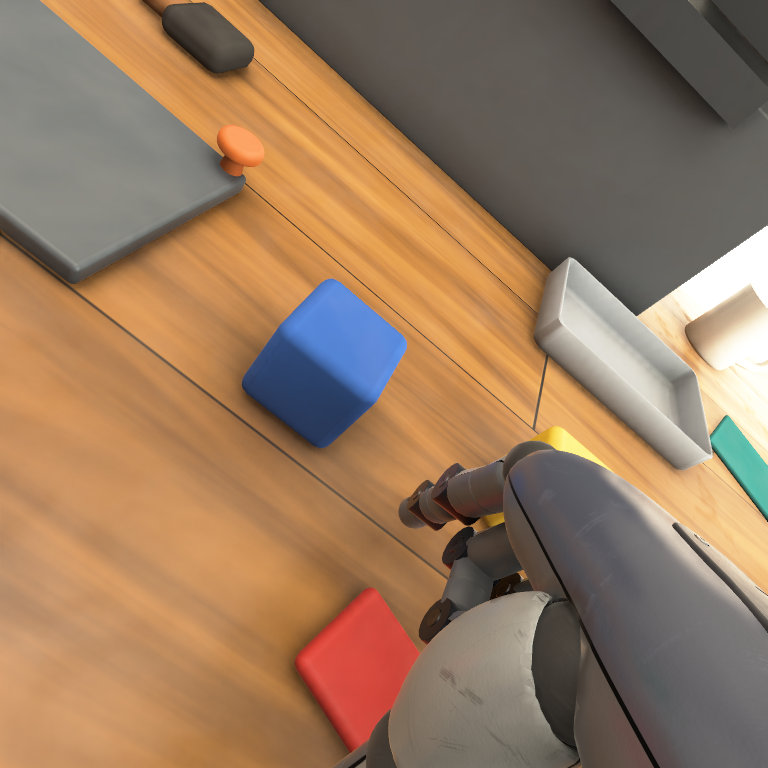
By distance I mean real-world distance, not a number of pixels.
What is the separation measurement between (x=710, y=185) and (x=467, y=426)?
0.320 meters

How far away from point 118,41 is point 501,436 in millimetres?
342

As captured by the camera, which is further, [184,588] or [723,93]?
[723,93]

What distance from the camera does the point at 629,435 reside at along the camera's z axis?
1.410 feet

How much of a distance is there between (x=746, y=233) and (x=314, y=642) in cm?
48.2

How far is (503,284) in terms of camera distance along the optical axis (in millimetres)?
447

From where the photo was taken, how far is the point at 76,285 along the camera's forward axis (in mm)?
215

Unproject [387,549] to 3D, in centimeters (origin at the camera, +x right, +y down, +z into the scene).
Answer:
(0.2, 7.4, 23.3)

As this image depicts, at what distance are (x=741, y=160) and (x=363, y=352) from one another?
1.302 feet

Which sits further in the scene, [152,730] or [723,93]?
[723,93]

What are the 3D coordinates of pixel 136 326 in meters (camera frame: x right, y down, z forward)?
(-0.106, -0.025, 0.221)

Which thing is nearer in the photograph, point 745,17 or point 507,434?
point 507,434

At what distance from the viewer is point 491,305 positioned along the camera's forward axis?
0.414 meters

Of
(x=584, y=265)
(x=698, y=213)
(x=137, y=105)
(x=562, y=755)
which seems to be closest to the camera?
(x=562, y=755)

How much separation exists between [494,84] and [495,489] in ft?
1.380

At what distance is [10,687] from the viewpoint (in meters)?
0.140

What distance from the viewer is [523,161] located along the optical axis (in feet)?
1.557

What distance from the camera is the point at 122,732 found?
148 millimetres

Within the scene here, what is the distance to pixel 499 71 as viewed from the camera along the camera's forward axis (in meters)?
0.440

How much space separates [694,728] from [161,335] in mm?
220

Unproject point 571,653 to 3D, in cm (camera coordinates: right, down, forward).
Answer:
(3.0, 4.3, 8.4)

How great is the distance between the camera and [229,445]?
216 millimetres

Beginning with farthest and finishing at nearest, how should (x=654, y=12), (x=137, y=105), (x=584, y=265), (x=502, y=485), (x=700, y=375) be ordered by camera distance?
(x=700, y=375) → (x=584, y=265) → (x=654, y=12) → (x=137, y=105) → (x=502, y=485)
